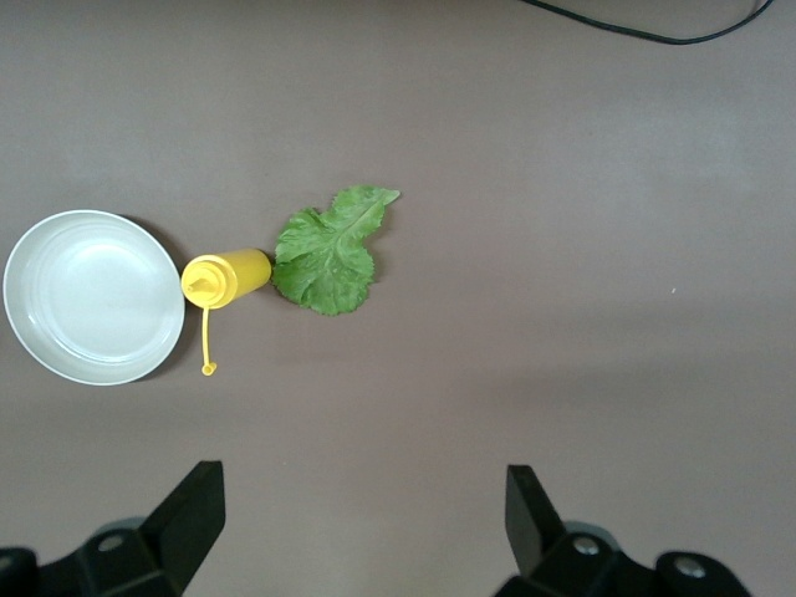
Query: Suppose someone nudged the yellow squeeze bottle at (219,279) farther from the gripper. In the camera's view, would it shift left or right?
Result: left
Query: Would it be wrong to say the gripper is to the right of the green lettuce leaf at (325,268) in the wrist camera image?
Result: no
